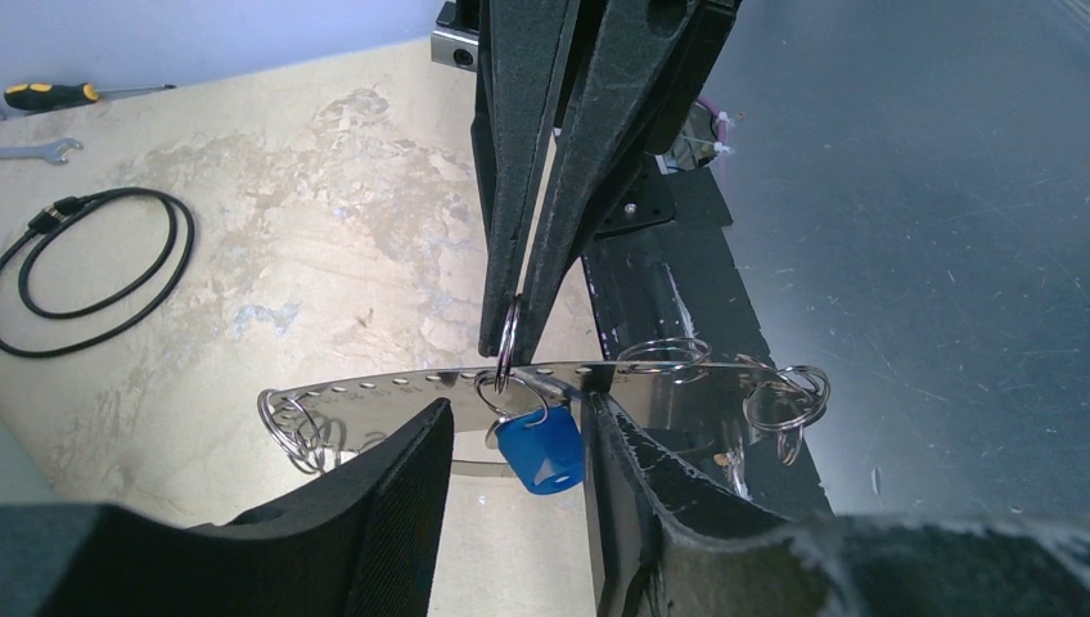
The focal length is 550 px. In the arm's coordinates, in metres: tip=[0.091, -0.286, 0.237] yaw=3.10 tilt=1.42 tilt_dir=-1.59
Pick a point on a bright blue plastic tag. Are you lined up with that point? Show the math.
Bright blue plastic tag: pixel (539, 444)
Where the gripper would land if lowered vertically: (524, 403)
Gap right in the image ~ 0.004 m
Gap up in the image ~ -0.012 m
Image right, in the arm's axes = (cos(yaw), sin(yaw)) = (cos(3.10), sin(3.10)) = (-0.999, 0.042)
Image up, in the arm's axes = (-sin(yaw), cos(yaw)) = (-0.042, -0.999)
Move = gap right * image right + gap up * image up = 0.004 * (-0.999, 0.042) + (-0.012) * (-0.042, -0.999) = (-0.003, 0.012) m
Target = tip + move = (0.091, -0.286) + (-0.003, 0.012) = (0.088, -0.274) m
Length of the move = sqrt((-0.003)**2 + 0.012**2) = 0.012 m
Lined up (within 0.02 m)? 0.012 < 0.02, so yes
